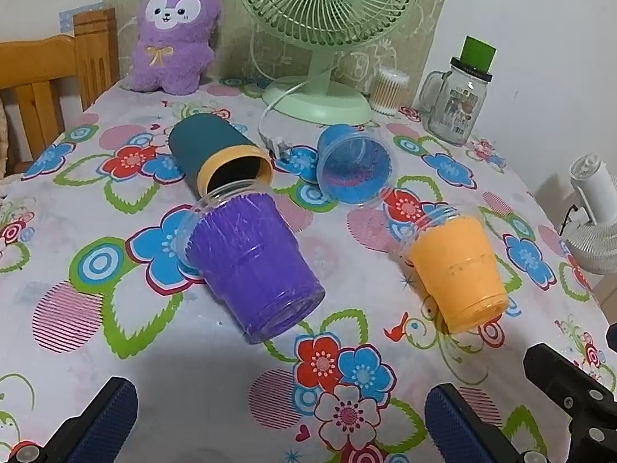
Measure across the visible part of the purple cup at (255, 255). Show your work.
Actual span ≈ 5.9 cm
Endpoints: (210, 288), (291, 230)
Apparent span = sqrt((291 - 210)^2 + (288 - 230)^2) = 100 px
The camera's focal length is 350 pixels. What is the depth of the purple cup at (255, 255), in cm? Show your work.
Depth = focal length * actual span / apparent span = 350 * 5.9 / 100 = 20.6 cm
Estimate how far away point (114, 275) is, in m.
0.239
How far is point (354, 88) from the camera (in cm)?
56.1
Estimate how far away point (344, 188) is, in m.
0.342
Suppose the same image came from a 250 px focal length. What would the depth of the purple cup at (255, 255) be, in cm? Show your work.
Depth = focal length * actual span / apparent span = 250 * 5.9 / 100 = 14.8 cm
